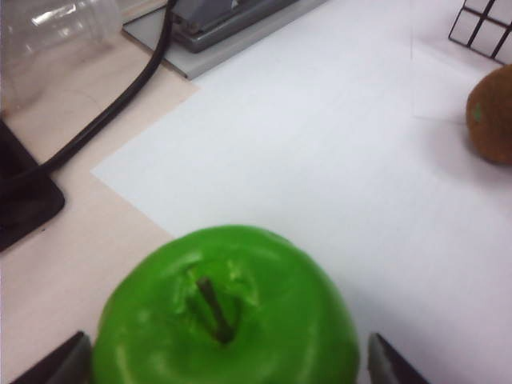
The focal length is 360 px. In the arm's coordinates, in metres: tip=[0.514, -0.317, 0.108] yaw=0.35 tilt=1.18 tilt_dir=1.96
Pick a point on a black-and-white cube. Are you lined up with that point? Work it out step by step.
Black-and-white cube: pixel (482, 27)
Where the gripper would land if lowered straight down: (228, 339)
Offset right in the image: about 0.160 m
Offset up in the image: about 0.228 m
Image right, in the arm's axes = (cos(yaw), sin(yaw)) = (cos(0.35), sin(0.35)) = (0.939, 0.343)
Image up, in the arm's axes = (-sin(yaw), cos(yaw)) = (-0.343, 0.939)
Move = offset right * image right + offset up * image up = 0.160 * (0.939, 0.343) + 0.228 * (-0.343, 0.939) = (0.072, 0.269) m
Goal = tip + move = (0.514, -0.317) + (0.072, 0.269) = (0.586, -0.048) m
Length of the move = sqrt(0.072^2 + 0.269^2) = 0.278 m
Lined up (within 0.02 m)? 0.278 >= 0.02, so no
